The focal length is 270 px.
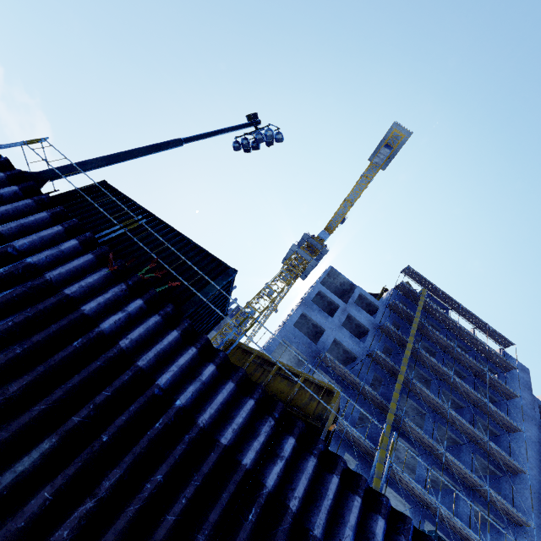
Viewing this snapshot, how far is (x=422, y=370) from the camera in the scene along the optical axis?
28.3 meters

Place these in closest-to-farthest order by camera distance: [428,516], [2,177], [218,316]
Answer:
[2,177], [218,316], [428,516]

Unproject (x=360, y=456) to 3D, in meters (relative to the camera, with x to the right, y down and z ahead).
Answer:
(6.95, 14.32, 20.88)

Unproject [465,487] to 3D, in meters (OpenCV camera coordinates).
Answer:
(16.11, 17.92, 22.36)

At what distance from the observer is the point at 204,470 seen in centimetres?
428

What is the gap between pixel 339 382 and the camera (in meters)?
24.0

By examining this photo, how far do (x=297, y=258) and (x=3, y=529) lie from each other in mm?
46117

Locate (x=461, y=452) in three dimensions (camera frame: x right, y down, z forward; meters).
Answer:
(17.67, 16.89, 25.08)

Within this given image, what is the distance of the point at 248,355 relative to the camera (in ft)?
26.6

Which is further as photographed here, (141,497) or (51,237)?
(51,237)

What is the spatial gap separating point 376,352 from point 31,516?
2620cm

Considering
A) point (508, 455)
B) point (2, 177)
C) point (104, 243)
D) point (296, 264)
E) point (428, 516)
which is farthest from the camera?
point (296, 264)

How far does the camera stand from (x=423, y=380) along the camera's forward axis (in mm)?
27312

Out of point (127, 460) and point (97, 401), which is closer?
point (127, 460)

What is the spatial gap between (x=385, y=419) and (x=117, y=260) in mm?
25582

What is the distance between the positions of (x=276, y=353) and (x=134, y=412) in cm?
2414

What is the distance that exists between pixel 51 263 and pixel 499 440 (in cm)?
3911

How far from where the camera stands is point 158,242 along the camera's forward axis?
27.1 feet

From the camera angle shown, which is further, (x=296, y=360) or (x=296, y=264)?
(x=296, y=264)

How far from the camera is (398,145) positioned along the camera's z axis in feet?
141

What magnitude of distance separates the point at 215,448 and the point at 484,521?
33035 millimetres

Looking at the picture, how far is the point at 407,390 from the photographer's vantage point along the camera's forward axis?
2606 cm

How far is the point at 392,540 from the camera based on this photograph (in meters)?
4.70
